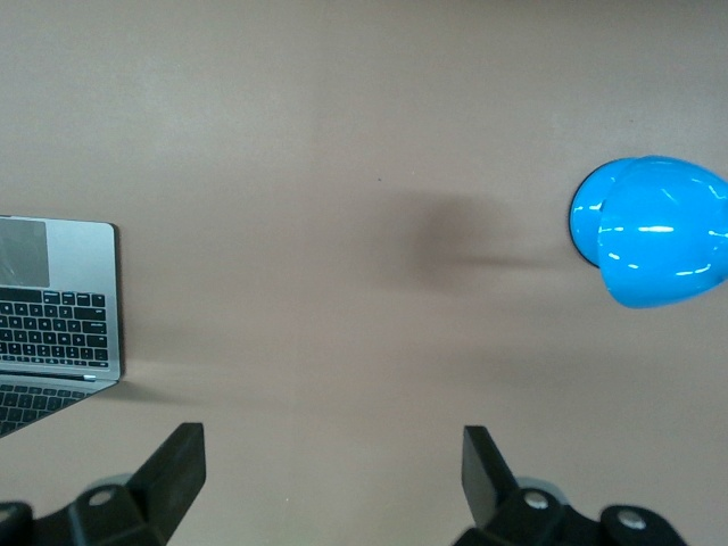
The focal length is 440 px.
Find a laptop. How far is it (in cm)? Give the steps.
Position in the image: (59, 264)
Edges: (61, 220), (61, 408)
Apparent size = 408 − 220 = 188 px
Real size ≈ 25.0 cm
Distance from the camera = focal length × real size / apparent size = 440 × 25.0 / 188 = 58.5 cm
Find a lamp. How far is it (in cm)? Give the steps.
Position in the image: (648, 216)
Edges: (648, 156), (648, 306)
Apparent size = 306 − 156 = 150 px
Real size ≈ 11.1 cm
Distance from the camera = focal length × real size / apparent size = 440 × 11.1 / 150 = 32.6 cm
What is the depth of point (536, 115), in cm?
52.7
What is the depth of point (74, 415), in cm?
60.4
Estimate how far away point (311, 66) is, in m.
0.52
